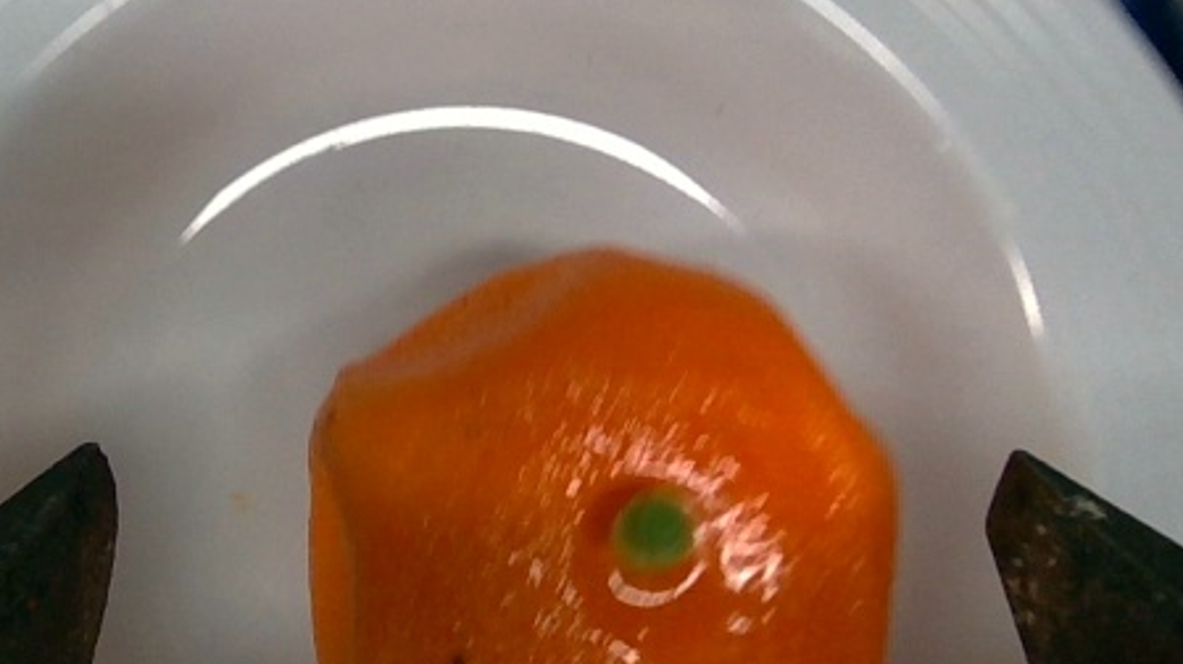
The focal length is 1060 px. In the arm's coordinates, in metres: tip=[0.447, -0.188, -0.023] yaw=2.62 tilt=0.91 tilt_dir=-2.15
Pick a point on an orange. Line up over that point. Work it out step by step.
Orange: pixel (604, 573)
Spot straight below the gripper: (549, 488)
Offset right in the picture: about 0.004 m
Offset up in the picture: about -0.008 m
Picture right, in the arm's axes = (cos(yaw), sin(yaw)) = (cos(2.62), sin(2.62)) = (-0.867, 0.498)
Picture up, in the arm's axes = (-sin(yaw), cos(yaw)) = (-0.498, -0.867)
Move = offset right * picture right + offset up * picture up = 0.004 * (-0.867, 0.498) + (-0.008) * (-0.498, -0.867) = (0.001, 0.009) m
Target = tip + move = (0.447, -0.188) + (0.001, 0.009) = (0.448, -0.179) m
Length of the move = sqrt(0.001^2 + 0.009^2) = 0.009 m
Lined up to begin with (within 0.02 m)? 0.009 < 0.02, so yes
